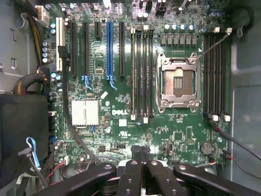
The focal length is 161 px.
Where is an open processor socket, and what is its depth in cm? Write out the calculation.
Position in the image: (179, 83)
Endpoints: (177, 57), (178, 107)
Apparent size = √((178 - 177)² + (107 - 57)²) = 50 px
True size ≈ 8.4 cm
Distance from the camera = focal length × true size / apparent size = 161 × 8.4 / 50 = 27.0 cm
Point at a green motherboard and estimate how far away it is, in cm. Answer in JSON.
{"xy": [122, 101], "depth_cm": 27.8}
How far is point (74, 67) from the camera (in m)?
0.268
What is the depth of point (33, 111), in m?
0.217
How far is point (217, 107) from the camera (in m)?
0.275
